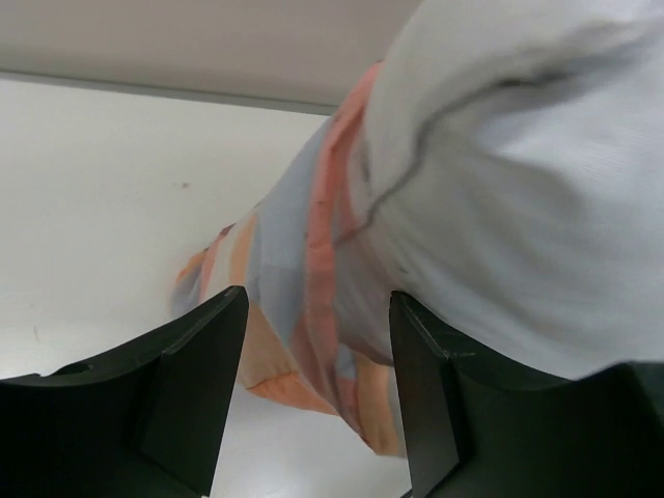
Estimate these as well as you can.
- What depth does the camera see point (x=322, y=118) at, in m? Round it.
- around 0.82 meters
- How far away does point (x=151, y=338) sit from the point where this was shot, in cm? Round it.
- around 9 centimeters
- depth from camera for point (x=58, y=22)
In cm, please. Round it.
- around 46 centimeters
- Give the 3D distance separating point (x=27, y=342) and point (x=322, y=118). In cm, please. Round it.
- around 61 centimeters
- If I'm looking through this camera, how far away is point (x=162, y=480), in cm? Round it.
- around 8 centimeters
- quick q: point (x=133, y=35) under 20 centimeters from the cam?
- no
